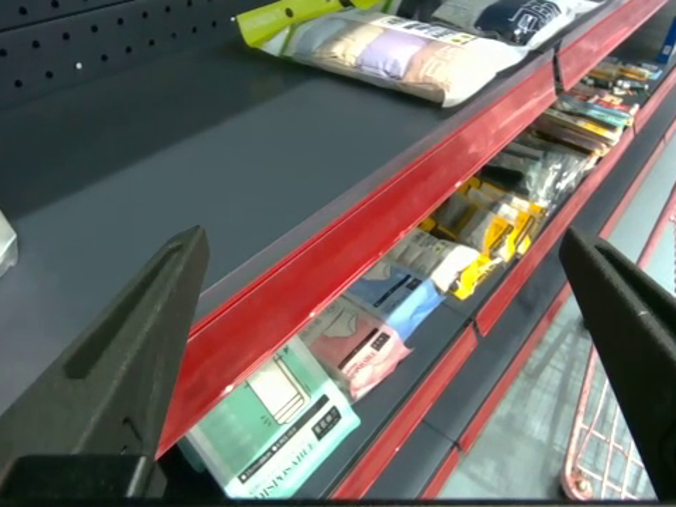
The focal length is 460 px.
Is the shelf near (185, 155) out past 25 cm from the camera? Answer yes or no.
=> Yes
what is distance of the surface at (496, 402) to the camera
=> Approx. 105.0 cm
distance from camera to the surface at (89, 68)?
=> Approx. 42.8 cm
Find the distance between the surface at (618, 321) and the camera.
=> Approx. 9.8 cm
